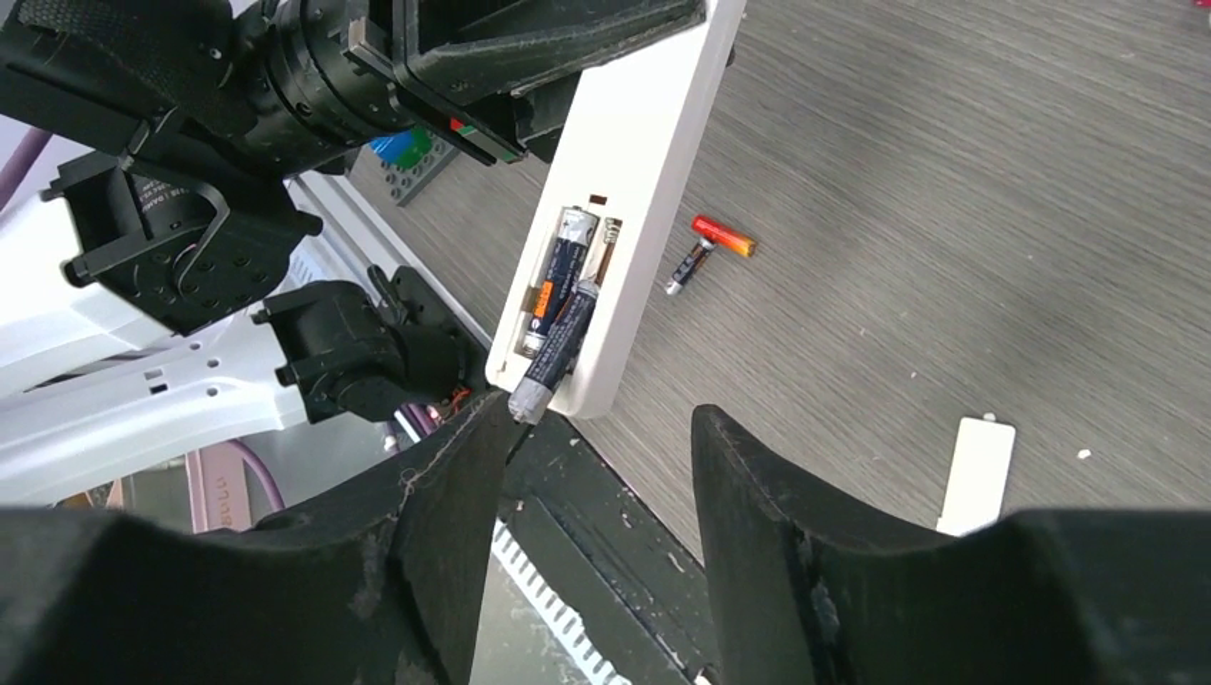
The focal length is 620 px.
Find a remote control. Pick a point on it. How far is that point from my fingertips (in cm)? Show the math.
Where the fingertips would meet: at (596, 414), depth ≈ 14.9 cm
Remote control: at (643, 173), depth ≈ 16.7 cm
Forward = object depth - fingertip depth = 16.7 - 14.9 = 1.8 cm
Right of the fingertips ≈ 1.2 cm
Down from the fingertips ≈ -6.3 cm
Straight-line distance = √(forward² + right² + down²) = √(1.8² + 1.2² + (-6.3)²) = 6.7 cm
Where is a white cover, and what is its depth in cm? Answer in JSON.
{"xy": [978, 471], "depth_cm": 30.6}
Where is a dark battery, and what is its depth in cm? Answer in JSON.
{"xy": [689, 270], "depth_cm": 39.2}
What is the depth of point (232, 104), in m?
0.23
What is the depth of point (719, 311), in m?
0.39
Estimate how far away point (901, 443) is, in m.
0.33
